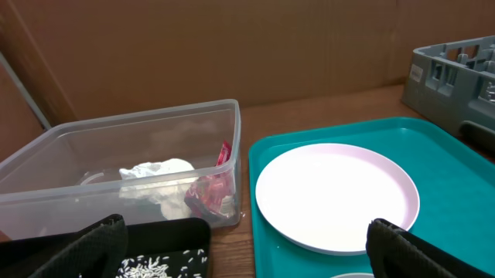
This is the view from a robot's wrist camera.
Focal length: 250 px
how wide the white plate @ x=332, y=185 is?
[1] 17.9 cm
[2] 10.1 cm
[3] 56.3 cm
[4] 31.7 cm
1
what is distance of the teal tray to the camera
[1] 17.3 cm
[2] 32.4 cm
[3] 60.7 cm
2
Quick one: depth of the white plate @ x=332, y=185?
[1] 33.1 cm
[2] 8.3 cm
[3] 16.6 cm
1
